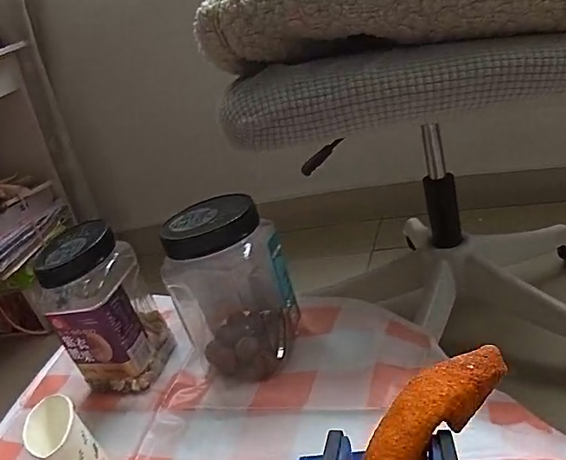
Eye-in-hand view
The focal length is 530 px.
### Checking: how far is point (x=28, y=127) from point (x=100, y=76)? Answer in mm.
256 mm

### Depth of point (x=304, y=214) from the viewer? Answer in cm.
144.0 cm

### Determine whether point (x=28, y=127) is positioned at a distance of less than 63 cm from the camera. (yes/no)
No

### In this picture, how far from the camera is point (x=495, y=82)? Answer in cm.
46.2 cm

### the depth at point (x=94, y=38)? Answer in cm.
135.6 cm

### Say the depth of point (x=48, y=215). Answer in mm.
1407 mm

